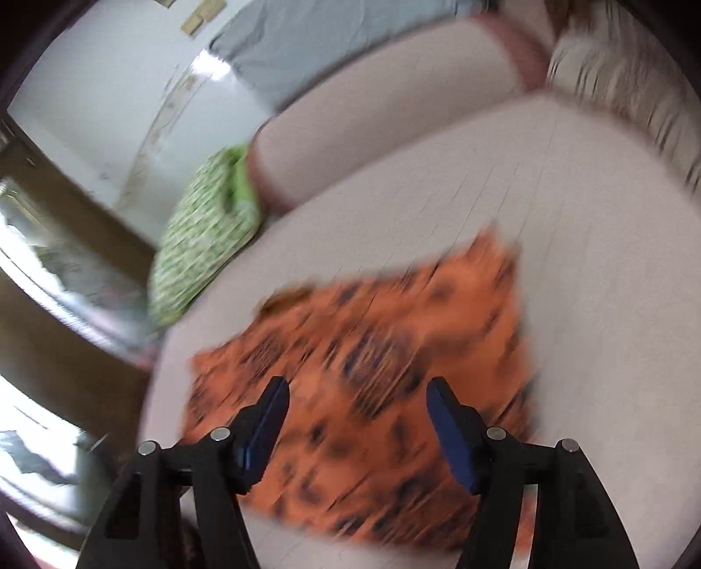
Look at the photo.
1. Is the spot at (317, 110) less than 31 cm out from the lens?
No
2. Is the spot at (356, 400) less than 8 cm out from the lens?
No
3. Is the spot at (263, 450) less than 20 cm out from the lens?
Yes
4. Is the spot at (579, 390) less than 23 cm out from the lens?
Yes
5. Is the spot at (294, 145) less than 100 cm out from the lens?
Yes
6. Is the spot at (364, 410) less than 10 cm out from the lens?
No
